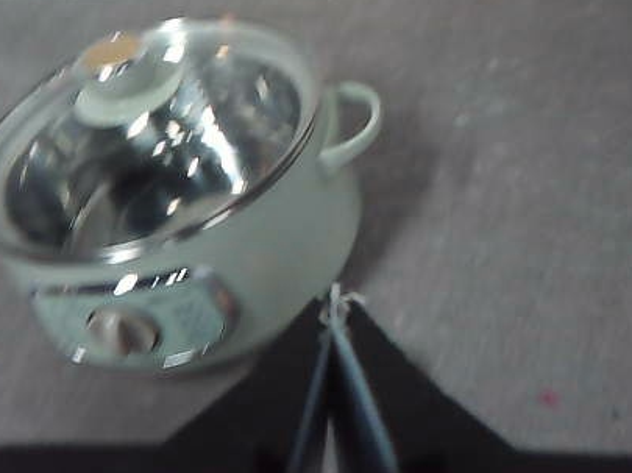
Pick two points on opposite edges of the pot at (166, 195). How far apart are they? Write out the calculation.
Actual span ≈ 22.0 cm
Edges: (33, 303), (320, 86)
Span in the image = √((320 - 33)² + (303 - 86)²) = 360 px
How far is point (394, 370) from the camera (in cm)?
10.0
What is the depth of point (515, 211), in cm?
52.2
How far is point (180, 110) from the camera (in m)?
0.532
